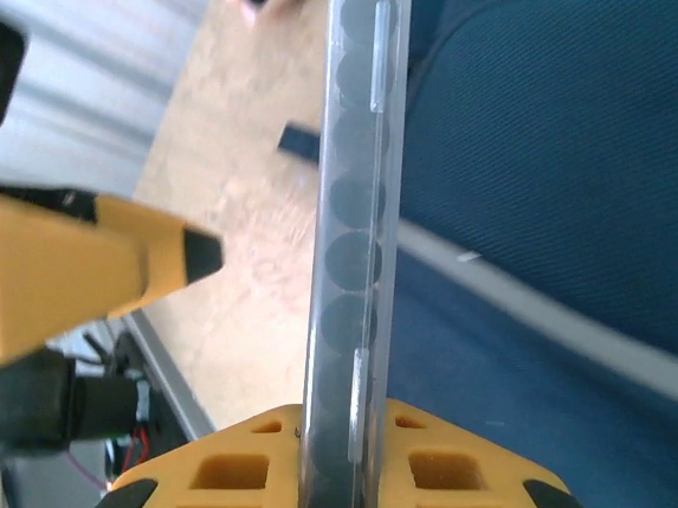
Input: Compute the depth of pixel (76,252) in camera coordinates. Report lengths in cm. Round it. Return JSON.
Output: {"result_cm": 11}
Input: Guess how far pixel (652,133) is from the lens. Report lengths in cm. Round it. Return JSON.
Output: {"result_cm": 13}
Input: Pixel (105,110) — depth in cm? Round it. Return JSON.
Output: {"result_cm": 62}
Input: Give me the range from the camera to pixel (414,282). Report lengths in cm. Round it. Return JSON.
Output: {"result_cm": 19}
